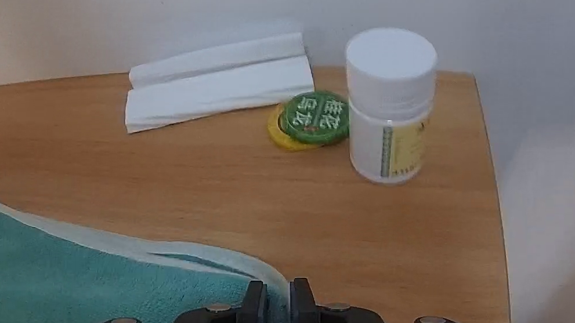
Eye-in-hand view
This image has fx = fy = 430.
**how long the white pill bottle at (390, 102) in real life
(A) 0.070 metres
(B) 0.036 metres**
(A)

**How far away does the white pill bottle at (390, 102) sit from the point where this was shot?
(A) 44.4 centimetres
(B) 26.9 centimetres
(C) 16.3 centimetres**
(C)

